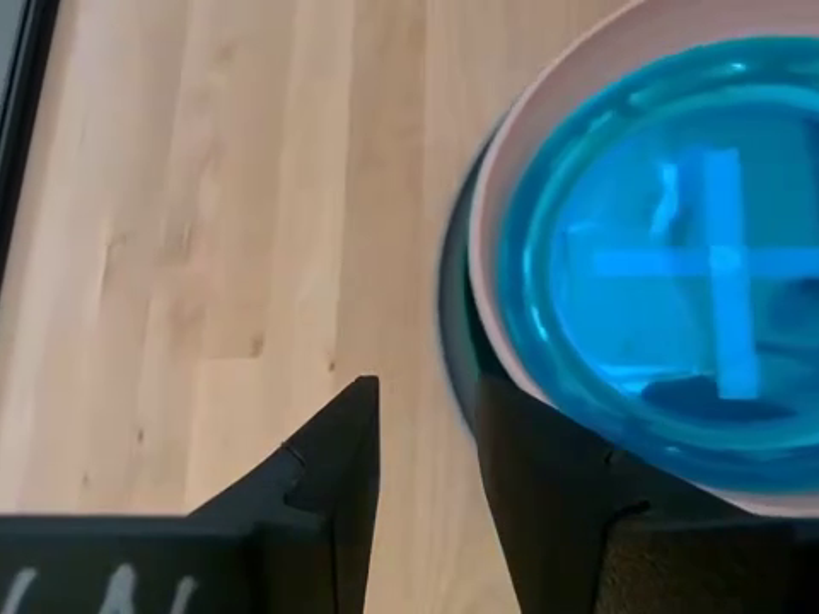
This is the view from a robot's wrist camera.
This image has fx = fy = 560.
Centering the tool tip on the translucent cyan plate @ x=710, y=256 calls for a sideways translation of 11.6 cm right.
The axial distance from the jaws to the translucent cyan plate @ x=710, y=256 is 10.5 cm.
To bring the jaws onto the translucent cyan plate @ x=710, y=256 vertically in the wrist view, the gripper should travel 0.5 cm up.
